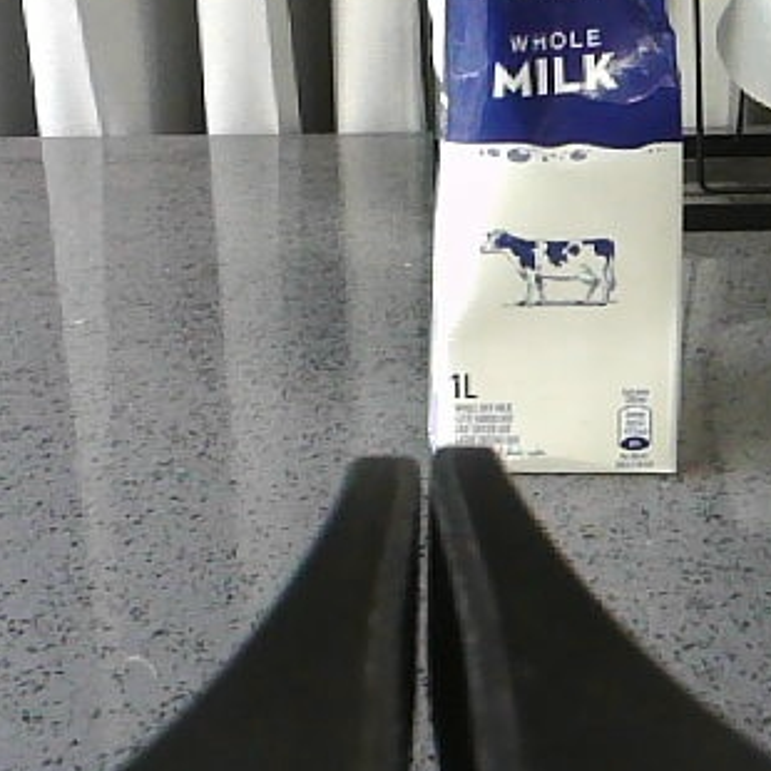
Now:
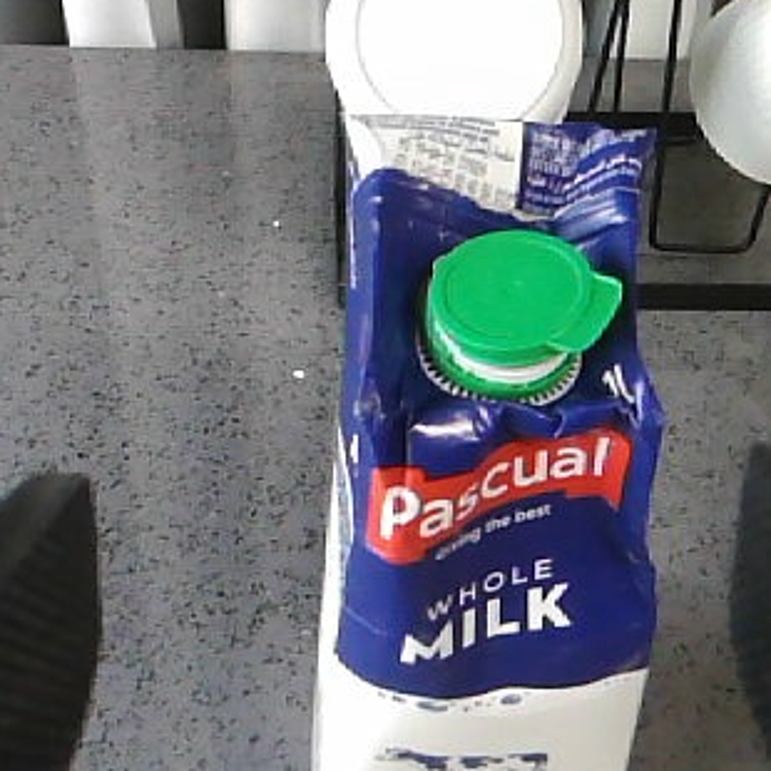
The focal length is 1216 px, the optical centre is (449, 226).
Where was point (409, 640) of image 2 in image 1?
[498, 69]
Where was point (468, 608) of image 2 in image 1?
[540, 56]
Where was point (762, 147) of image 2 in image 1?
out of view
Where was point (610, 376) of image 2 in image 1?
out of view
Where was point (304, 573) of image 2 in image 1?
[416, 351]
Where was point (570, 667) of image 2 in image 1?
[622, 132]
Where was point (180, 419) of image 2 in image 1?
[308, 287]
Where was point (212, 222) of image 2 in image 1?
[329, 203]
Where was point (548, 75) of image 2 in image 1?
out of view
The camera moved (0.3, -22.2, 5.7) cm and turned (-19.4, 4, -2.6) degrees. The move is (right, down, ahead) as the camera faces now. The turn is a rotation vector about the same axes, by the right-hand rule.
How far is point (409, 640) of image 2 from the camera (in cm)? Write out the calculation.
Match in image 1: (498, 69)
Lens distortion: small
Corrected for the turn = (498, 69) rotated by (19.4, -4, 2.6) degrees = (431, -386)
Parallax in y = -386 - 640 = -1026 px
Pixels from centre = -386 - 226 = -612 px
Depth = (focal length * move down - pixels from centre * move ahead) / parallax = (1216 * (-22.2) - (-612) * 5.7) / (-1026) = (-26995.2 - (-3488.4)) / (-1026) = -23506.8 / (-1026) = 22.9 cm
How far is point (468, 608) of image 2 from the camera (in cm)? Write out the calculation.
Match in image 1: (540, 56)
Lens distortion: small
Corrected for the turn = (540, 56) rotated by (19.4, -4, 2.6) degrees = (478, -399)
Parallax in y = -399 - 608 = -1007 px
Pixels from centre = -399 - 226 = -625 px
Depth = (focal length * move down - pixels from centre * move ahead) / parallax = (1216 * (-22.2) - (-625) * 5.7) / (-1007) = (-26995.2 - (-3562.5)) / (-1007) = -23432.7 / (-1007) = 23.3 cm
